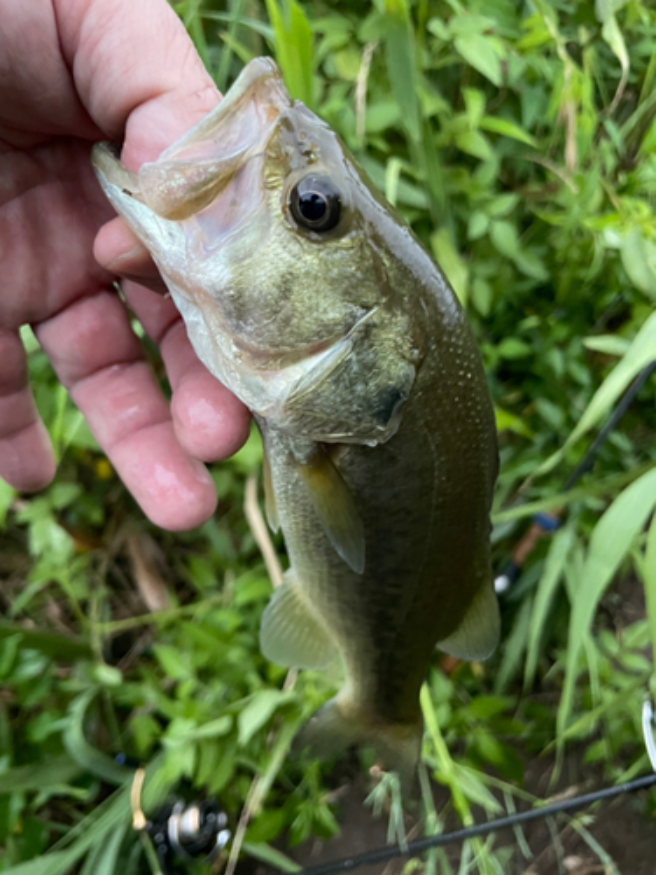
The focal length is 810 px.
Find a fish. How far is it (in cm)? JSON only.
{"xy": [334, 399], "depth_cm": 28.6}
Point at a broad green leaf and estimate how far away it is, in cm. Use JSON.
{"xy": [546, 597], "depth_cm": 42.5}
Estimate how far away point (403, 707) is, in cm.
37.1
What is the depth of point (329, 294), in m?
0.278
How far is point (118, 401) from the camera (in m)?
0.358
